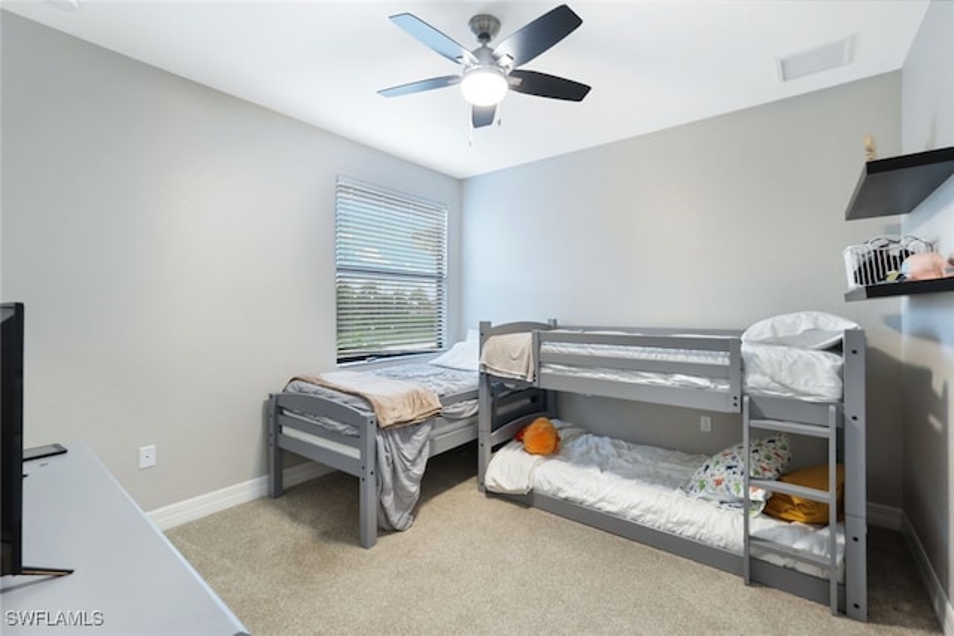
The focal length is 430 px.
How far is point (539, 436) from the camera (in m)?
2.852
